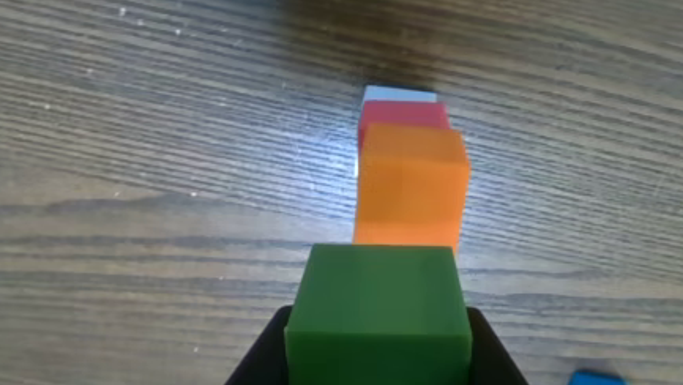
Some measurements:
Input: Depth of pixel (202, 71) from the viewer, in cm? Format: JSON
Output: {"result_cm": 19.5}
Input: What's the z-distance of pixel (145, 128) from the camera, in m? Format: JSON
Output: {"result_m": 0.207}
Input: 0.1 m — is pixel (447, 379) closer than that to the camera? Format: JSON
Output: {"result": true}
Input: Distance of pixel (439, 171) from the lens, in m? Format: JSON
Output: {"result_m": 0.119}
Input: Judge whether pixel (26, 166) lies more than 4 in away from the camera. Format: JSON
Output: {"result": true}
